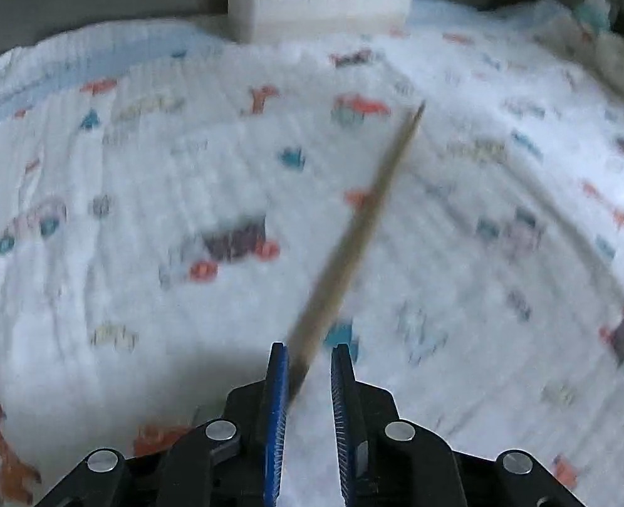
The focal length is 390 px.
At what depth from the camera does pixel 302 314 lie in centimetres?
15.5

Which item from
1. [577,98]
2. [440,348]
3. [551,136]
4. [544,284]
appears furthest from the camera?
[577,98]

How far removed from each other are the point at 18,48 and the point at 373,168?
334mm

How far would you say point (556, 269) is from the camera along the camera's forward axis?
180 millimetres

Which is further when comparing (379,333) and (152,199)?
(152,199)

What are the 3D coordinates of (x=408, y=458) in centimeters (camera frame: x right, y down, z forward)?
(1.9, 4.1, 6.8)

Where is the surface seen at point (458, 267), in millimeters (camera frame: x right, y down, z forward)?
(70, 7, 176)

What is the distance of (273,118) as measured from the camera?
9.22 inches

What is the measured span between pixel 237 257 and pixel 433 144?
0.15 m

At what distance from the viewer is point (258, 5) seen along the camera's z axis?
27.6cm

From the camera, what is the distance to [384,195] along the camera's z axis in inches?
7.88

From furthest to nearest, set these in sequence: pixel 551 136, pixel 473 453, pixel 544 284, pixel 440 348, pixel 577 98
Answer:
pixel 577 98 > pixel 551 136 > pixel 544 284 > pixel 440 348 > pixel 473 453

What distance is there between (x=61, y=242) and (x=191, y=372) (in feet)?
0.33

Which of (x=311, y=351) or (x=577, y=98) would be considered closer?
(x=311, y=351)

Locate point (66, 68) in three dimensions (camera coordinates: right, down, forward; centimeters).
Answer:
(-21.7, -16.5, 26.3)

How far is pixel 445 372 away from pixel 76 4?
407 mm

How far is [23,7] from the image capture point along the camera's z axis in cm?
22.3

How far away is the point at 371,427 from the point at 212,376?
0.08 metres

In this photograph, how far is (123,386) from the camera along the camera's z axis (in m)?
0.13

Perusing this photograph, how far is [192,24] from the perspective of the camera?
31.0 centimetres

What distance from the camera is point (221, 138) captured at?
0.22 m

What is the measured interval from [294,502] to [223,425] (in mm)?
56

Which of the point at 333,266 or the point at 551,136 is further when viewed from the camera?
the point at 551,136
